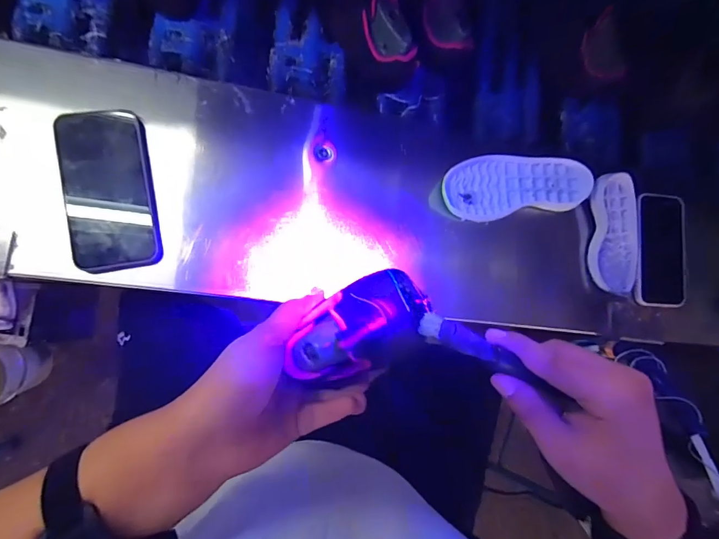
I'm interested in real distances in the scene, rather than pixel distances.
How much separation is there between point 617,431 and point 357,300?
0.591ft

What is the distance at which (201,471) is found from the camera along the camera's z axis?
0.25 m

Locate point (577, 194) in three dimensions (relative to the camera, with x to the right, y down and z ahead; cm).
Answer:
(28.9, -9.9, 52.4)

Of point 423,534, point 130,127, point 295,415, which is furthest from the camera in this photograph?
point 130,127

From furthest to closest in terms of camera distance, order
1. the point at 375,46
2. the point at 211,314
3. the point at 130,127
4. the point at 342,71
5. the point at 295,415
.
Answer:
the point at 211,314, the point at 342,71, the point at 375,46, the point at 130,127, the point at 295,415

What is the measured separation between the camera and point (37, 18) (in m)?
0.47

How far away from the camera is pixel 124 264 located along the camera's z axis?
420mm

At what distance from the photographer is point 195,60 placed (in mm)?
501

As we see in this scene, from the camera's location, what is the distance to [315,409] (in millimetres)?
283

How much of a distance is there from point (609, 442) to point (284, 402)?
0.22m

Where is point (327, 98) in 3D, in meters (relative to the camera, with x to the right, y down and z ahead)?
(-0.042, -0.228, 0.537)

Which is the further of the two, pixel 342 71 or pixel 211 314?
pixel 211 314

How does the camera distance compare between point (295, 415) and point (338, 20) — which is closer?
point (295, 415)

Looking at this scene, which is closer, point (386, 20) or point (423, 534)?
point (423, 534)

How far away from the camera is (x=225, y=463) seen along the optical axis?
10.03 inches

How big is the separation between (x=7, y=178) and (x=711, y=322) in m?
0.79

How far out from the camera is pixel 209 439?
0.24m

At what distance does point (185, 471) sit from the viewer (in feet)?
0.79

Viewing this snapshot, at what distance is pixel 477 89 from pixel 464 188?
0.18m

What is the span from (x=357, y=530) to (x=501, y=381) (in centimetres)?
17.5

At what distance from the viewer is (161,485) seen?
0.23 meters

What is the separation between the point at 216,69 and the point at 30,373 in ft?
1.42

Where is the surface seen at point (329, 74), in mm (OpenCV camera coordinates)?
(-39, -259, 535)
